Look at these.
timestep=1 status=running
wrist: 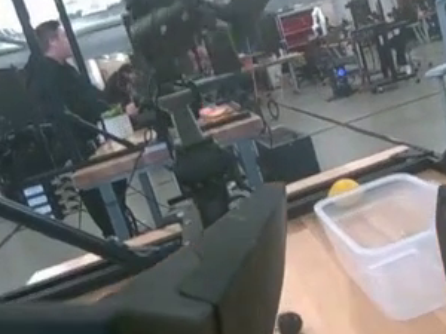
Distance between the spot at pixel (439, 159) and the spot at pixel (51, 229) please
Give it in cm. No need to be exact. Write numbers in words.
Sixty-two centimetres.
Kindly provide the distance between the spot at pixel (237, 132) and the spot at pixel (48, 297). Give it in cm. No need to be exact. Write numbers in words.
One hundred forty-five centimetres.
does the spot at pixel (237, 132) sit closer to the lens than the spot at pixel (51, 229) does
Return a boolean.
False
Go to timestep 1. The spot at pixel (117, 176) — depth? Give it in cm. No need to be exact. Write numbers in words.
Two hundred four centimetres.
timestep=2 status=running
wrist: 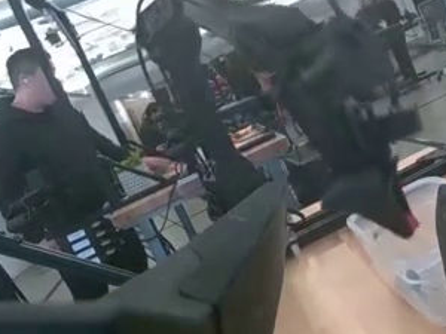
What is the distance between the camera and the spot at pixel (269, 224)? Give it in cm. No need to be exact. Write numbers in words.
Eight centimetres.
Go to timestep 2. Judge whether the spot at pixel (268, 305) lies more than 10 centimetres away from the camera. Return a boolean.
False
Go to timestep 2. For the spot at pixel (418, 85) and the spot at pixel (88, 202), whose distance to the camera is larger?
The spot at pixel (418, 85).
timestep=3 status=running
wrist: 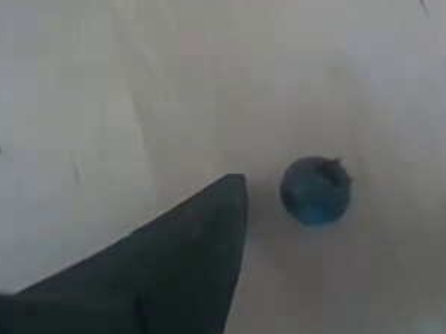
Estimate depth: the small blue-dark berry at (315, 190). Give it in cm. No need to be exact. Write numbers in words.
Ten centimetres.
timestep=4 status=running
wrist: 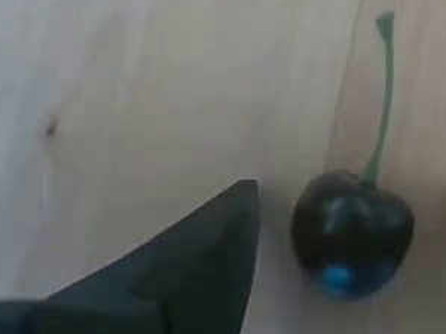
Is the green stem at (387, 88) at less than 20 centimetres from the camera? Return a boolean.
True
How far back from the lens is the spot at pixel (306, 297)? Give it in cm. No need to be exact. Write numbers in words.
Eleven centimetres.
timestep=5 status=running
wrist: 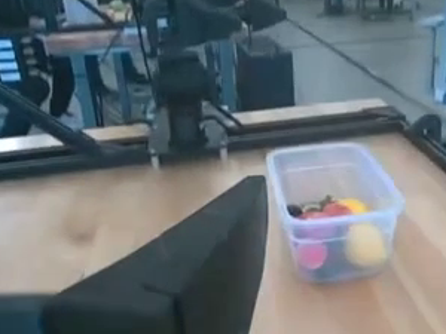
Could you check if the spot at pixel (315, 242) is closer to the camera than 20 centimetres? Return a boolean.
False
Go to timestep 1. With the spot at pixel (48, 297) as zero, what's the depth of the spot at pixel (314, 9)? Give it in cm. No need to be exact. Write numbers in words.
Four hundred thirty-one centimetres.
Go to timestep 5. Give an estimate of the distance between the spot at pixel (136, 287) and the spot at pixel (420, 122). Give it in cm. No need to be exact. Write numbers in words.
Eighty-one centimetres.
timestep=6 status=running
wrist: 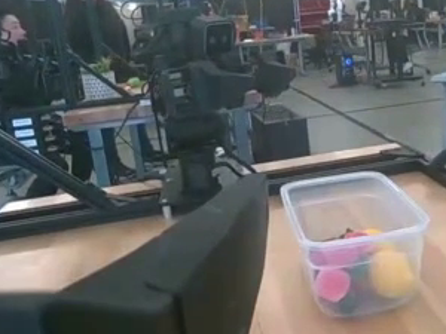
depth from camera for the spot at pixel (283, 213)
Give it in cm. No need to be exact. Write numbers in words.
Seventy-three centimetres.
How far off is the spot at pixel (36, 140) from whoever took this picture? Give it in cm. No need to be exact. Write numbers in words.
Two hundred nine centimetres.
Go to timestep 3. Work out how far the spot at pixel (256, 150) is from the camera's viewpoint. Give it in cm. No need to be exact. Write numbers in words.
Eleven centimetres.
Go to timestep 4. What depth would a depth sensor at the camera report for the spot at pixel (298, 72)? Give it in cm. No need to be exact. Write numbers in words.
Eleven centimetres.
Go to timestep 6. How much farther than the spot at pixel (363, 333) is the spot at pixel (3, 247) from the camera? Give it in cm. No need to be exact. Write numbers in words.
Thirty-four centimetres.
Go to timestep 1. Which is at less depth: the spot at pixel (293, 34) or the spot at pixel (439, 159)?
The spot at pixel (439, 159).
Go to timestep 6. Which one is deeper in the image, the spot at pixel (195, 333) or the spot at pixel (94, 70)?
The spot at pixel (94, 70).
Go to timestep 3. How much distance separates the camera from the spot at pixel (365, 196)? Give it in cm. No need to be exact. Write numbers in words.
Ten centimetres.
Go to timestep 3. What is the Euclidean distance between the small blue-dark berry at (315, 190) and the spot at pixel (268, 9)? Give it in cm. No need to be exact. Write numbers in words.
Four centimetres.
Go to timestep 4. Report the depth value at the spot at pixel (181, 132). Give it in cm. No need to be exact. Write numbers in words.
Eleven centimetres.
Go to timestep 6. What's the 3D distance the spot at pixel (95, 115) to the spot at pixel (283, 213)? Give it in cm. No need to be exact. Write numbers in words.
One hundred forty-five centimetres.
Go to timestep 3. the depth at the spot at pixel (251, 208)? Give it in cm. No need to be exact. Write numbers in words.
Eleven centimetres.
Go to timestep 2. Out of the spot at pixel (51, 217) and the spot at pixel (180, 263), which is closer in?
The spot at pixel (180, 263).
